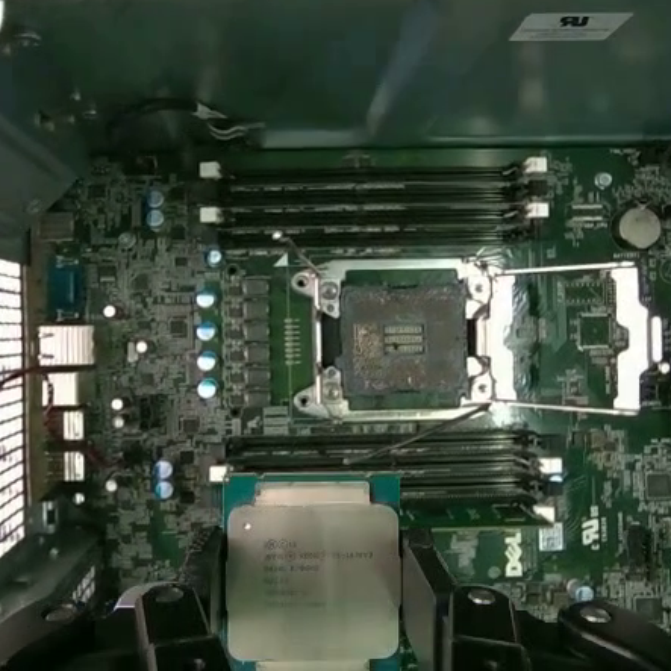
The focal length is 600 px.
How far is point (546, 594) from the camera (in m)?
0.280
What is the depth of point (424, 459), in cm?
28.0
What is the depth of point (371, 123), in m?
0.256
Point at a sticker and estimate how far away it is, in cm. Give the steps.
Pixel: (546, 26)
Opposite edges: (520, 26), (620, 26)
Span in pixels = 620 - 520 = 100 px
Actual span ≈ 3.0 cm
Distance from the camera = focal length · actual span / span in pixels = 600 · 3.0 / 100 = 18.0 cm
